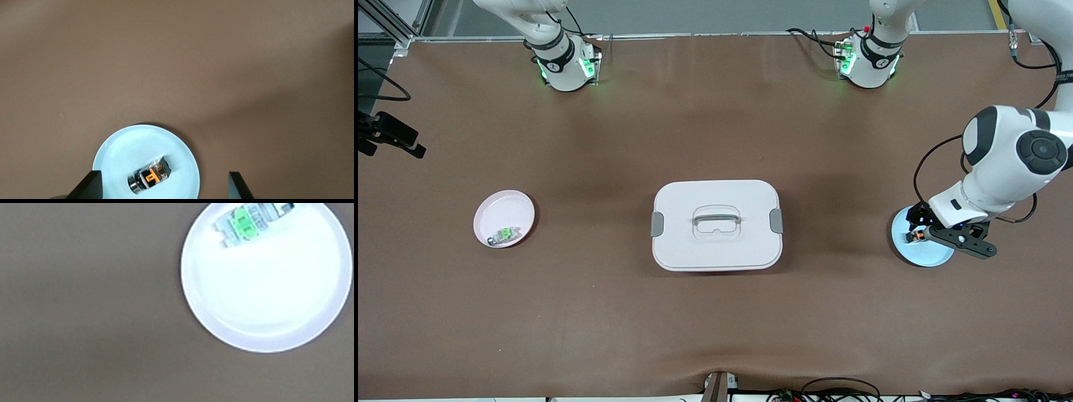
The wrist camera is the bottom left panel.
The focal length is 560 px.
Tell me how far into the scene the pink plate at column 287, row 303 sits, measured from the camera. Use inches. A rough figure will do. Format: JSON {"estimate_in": 24}
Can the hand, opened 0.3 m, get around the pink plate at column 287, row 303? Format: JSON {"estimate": true}
